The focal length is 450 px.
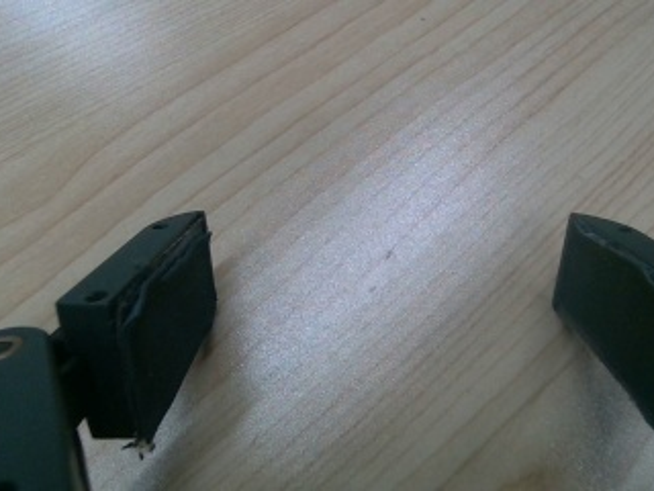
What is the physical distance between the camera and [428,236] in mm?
110

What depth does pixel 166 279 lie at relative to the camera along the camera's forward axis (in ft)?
0.247

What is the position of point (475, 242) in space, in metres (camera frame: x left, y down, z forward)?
(-0.037, -0.001, 0.109)

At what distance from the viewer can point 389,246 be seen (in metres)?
0.109

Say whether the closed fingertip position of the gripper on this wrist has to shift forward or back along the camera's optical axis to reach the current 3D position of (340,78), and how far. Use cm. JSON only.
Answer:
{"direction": "forward", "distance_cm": 2.2}

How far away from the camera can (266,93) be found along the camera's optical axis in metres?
0.131

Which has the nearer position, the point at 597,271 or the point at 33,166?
the point at 597,271

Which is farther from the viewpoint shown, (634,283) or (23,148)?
(23,148)

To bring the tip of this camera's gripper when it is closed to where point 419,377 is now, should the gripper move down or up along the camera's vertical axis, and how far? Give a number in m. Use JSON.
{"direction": "down", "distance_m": 0.027}

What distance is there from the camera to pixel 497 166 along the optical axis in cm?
11.8

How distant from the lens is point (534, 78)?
130 mm

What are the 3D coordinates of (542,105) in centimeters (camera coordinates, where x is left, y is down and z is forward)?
(-6.3, -4.1, 12.6)

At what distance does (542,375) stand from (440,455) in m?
0.029

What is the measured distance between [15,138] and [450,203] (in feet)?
0.395

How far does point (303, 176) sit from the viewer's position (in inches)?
4.68

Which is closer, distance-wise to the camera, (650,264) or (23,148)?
(650,264)

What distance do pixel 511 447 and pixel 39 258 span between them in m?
0.117

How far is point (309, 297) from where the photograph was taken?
10.5 cm

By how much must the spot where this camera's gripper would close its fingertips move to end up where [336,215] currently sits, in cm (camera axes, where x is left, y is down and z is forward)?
(1.5, -1.0, 0.3)

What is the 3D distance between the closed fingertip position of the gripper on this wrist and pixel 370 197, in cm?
1.7

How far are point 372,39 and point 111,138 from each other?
8.3 cm

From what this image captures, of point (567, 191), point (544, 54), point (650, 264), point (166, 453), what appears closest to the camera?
point (650, 264)

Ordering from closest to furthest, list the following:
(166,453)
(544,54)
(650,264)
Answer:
1. (650,264)
2. (166,453)
3. (544,54)

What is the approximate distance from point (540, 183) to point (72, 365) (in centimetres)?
11.1

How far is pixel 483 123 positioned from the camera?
0.406 ft

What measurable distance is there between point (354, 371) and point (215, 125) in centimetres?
7.8

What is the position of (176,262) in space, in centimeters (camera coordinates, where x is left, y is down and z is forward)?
(2.6, 0.3, 7.9)
